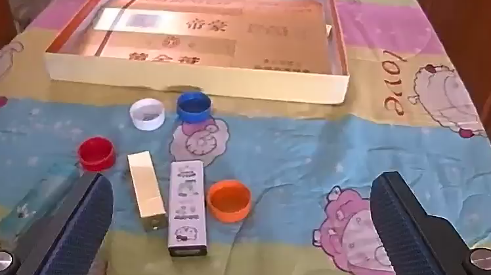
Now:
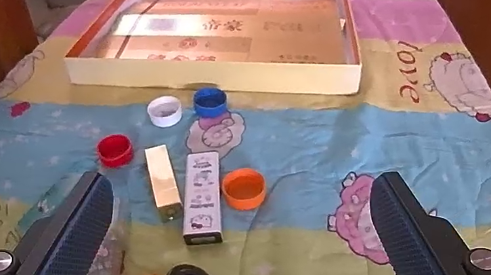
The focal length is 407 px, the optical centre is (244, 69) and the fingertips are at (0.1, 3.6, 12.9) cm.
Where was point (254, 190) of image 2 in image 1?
[239, 203]
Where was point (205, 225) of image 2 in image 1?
[190, 237]
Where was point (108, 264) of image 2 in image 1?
out of view
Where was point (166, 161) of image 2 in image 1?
[149, 168]
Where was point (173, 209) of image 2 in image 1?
[157, 219]
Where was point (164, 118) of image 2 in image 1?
[147, 121]
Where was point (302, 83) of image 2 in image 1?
[287, 91]
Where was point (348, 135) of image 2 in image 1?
[332, 148]
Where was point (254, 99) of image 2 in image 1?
[238, 106]
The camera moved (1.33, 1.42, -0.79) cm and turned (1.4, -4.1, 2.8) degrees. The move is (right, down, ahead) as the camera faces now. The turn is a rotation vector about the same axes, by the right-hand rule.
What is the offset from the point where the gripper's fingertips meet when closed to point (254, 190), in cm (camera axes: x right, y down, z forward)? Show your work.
Same point in image 1: (239, 203)
Lens distortion: small
Corrected for the turn = (239, 203) rotated by (-1.4, 4.1, -2.8) degrees = (275, 214)
Disparity in y = 214 − 190 = 24 px
Pixels from centre = 214 − 69 = 145 px
Depth = (focal length × move down − pixels from centre × move ahead) ÷ disparity = (407 × 1.42 − 145 × (-0.79)) ÷ 24 = (577.94 − (-114.55)) ÷ 24 = 692.49 ÷ 24 = 28.9 cm
Right of the camera ≈ 0.7 cm
Down from the camera ≈ 9.0 cm
Offset = (right, down, depth) − fingertips = (0.7, 9.0, 28.9) − (0.1, 3.6, 12.9) = (0.6, 5.4, 16.0) cm
Would the fingertips close on that exact spot? no
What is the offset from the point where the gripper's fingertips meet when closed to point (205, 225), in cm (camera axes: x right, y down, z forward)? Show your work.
Same point in image 1: (190, 237)
Lens distortion: too large to triangulate
Estimated depth ≈ 25.0 cm
Right of the camera ≈ -2.6 cm
Down from the camera ≈ 10.2 cm
Offset = (right, down, depth) − fingertips = (-2.6, 10.2, 25.0) − (0.1, 3.6, 12.9) = (-2.7, 6.6, 12.1) cm
Would the fingertips close on that exact spot? no
